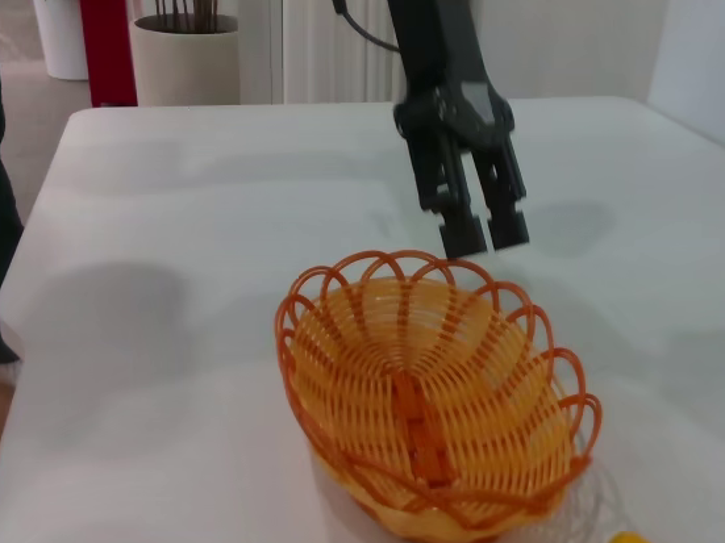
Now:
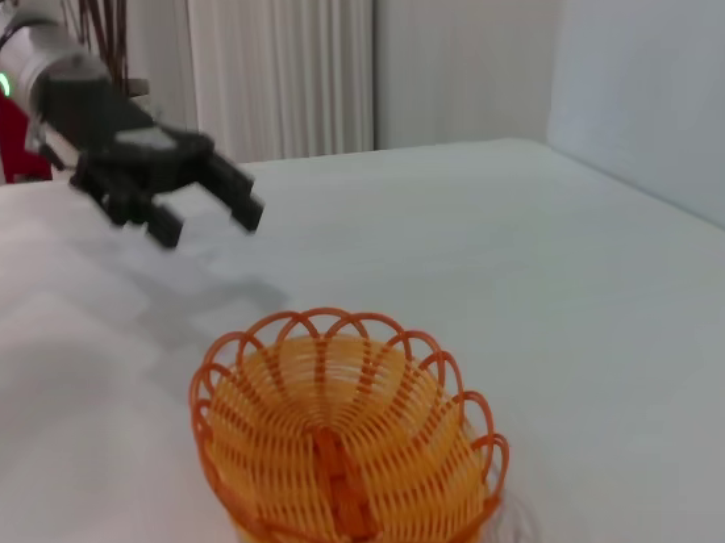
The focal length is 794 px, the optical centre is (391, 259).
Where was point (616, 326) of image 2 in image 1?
[713, 297]
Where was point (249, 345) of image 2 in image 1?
[334, 281]
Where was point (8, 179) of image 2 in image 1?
[95, 105]
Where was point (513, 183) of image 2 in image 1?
[608, 142]
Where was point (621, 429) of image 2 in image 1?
[715, 403]
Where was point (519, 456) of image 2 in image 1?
[604, 420]
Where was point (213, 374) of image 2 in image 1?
[298, 305]
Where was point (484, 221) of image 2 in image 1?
[576, 178]
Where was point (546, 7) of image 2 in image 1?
out of view
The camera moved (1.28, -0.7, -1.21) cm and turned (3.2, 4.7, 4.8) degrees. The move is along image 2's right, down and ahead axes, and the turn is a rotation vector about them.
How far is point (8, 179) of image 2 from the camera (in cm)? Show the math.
In image 1: (95, 105)
Lens distortion: small
Corrected for the turn = (95, 105) rotated by (-3.2, -4.7, -4.8) degrees = (11, 175)
Parallax in y = 175 − 179 = -4 px, too small to triangulate
Estimated depth ≈ 330.4 cm
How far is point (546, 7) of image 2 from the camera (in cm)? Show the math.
In image 1: out of view, so can't triangulate
Estimated depth ≈ 112.9 cm
